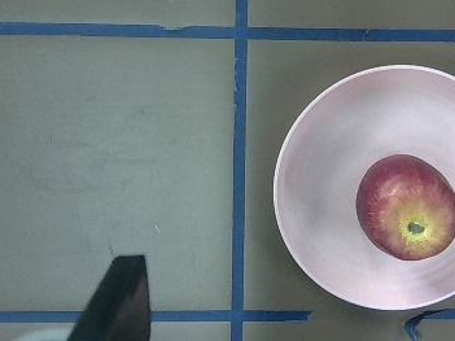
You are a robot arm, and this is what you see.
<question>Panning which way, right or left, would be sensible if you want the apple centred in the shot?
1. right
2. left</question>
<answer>1</answer>
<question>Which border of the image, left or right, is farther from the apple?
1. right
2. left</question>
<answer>2</answer>
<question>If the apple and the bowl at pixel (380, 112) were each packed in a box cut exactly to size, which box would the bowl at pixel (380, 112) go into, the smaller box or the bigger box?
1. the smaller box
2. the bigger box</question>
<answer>2</answer>
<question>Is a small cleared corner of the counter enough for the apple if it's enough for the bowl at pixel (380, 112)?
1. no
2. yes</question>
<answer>2</answer>
